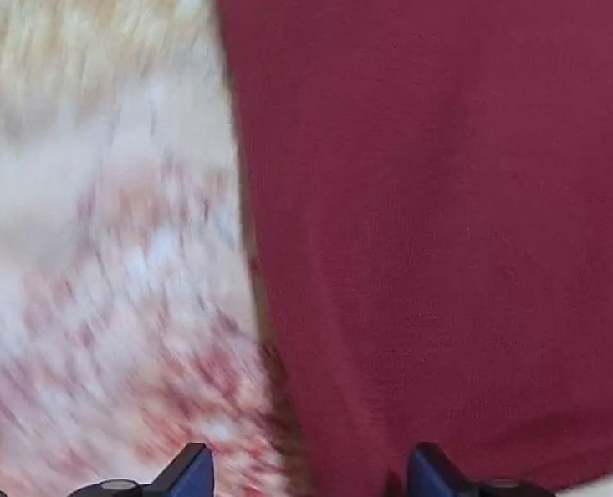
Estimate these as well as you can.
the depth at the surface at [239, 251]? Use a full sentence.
The camera's distance to the surface at [239, 251] comes out to 21.0 centimeters.
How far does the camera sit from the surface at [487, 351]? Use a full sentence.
Looking through the camera, the surface at [487, 351] is about 20.6 centimeters away.
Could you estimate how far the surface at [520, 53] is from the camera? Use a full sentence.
The picture puts the surface at [520, 53] at a depth of 26.3 centimeters.
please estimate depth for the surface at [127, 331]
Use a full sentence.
Relative to the camera, the surface at [127, 331] sits at a depth of 19.1 centimeters.
